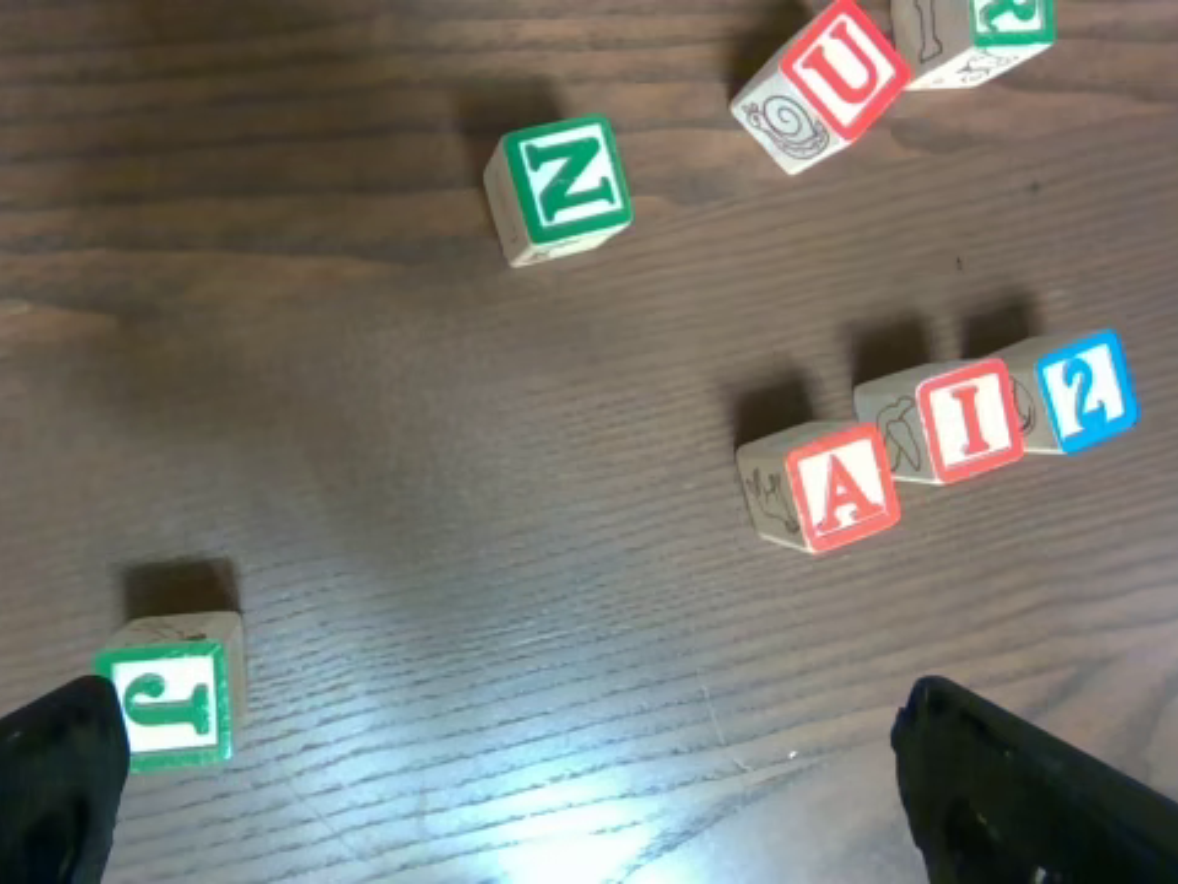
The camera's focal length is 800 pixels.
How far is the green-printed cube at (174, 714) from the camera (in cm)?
19.2
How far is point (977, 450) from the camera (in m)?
0.227
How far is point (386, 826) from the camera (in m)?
0.229
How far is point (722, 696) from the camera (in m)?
0.247
